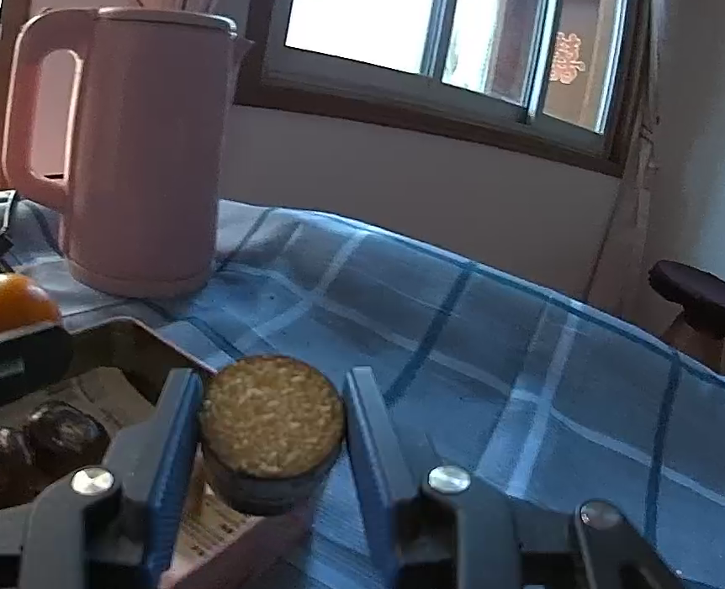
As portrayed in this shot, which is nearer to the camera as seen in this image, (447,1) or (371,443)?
(371,443)

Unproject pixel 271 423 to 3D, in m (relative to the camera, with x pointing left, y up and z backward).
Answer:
(0.019, -0.028, -0.109)

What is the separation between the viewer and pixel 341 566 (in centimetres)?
21.0

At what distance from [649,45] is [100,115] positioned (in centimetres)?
239.4

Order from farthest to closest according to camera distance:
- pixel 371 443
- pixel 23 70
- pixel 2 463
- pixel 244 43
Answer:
pixel 244 43
pixel 23 70
pixel 2 463
pixel 371 443

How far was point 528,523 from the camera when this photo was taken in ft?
0.255

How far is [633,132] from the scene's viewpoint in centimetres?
208.9

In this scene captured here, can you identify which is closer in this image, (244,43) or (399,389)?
(399,389)

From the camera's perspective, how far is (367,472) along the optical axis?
91 mm

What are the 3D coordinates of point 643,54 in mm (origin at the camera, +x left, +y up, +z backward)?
(-1340, 1031, -1911)

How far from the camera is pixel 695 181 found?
2090 millimetres

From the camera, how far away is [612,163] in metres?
2.098

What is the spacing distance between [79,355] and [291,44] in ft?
3.735

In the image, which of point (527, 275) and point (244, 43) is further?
point (527, 275)

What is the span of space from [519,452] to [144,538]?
0.917 ft

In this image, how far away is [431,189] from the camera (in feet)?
5.054

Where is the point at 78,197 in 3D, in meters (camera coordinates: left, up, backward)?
(0.221, 0.075, -0.354)

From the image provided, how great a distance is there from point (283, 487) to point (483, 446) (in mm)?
237

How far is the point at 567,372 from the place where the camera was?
0.376m

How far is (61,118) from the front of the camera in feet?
2.938

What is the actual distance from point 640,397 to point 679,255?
2.319 meters

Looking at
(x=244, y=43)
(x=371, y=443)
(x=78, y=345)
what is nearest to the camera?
(x=371, y=443)

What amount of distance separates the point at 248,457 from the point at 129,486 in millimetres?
31
